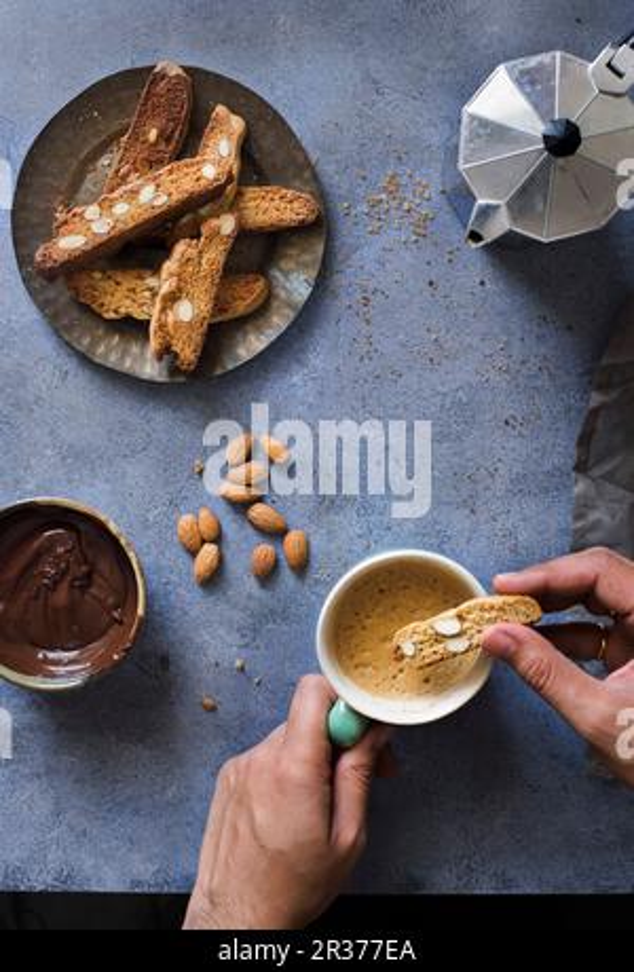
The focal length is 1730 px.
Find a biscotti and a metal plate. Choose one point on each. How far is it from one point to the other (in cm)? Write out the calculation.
Biscotti: at (144, 292), depth ≈ 97.9 cm
Metal plate: at (83, 180), depth ≈ 98.9 cm
Offset across the image ≈ 7.4 cm
Depth offset = 98.9 − 97.9 = 1.0 cm
Distance = √(offset across the image² + depth offset²) = √(7.4² + 1.0²) = 7.5 cm
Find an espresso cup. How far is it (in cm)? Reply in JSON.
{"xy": [366, 700], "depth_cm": 93.6}
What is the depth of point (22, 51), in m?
0.99
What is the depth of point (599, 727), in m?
0.90
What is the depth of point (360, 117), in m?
0.99
